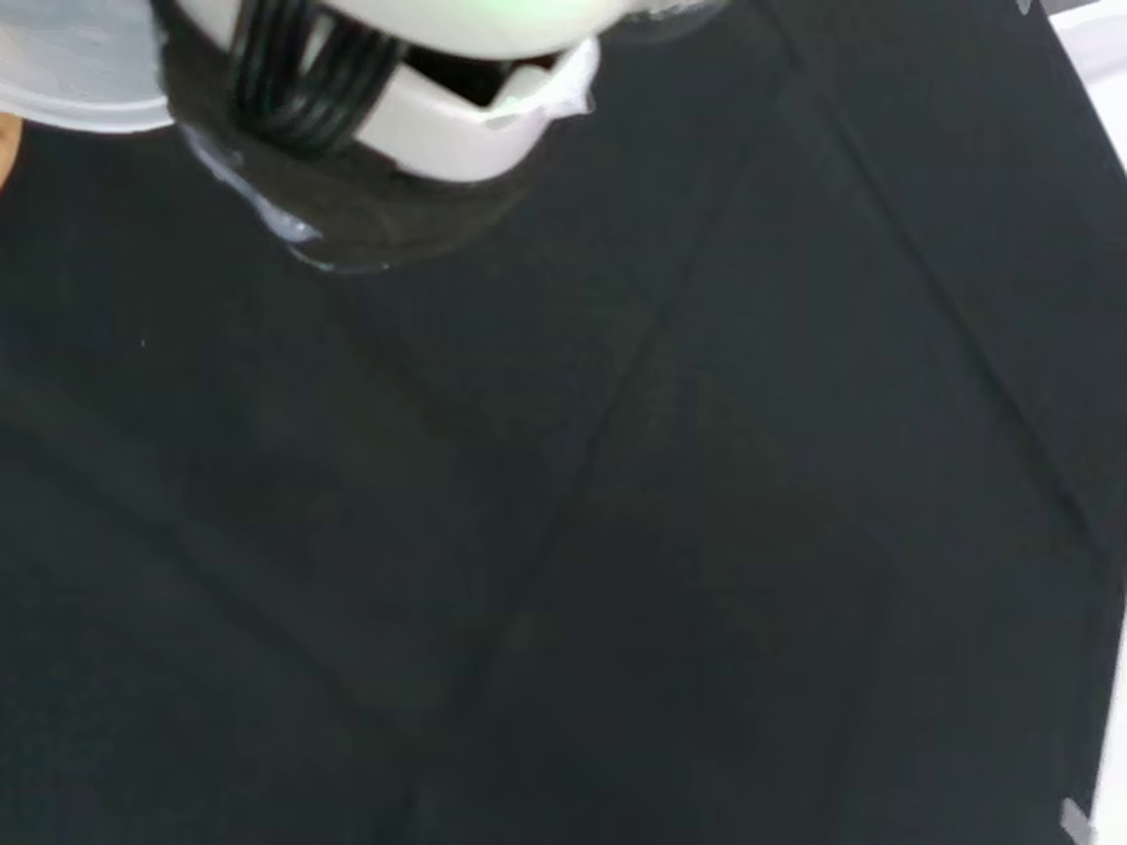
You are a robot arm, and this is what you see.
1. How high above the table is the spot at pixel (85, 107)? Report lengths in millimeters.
approx. 145 mm
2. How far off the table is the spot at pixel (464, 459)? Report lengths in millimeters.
approx. 0 mm
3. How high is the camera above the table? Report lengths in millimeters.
approx. 308 mm
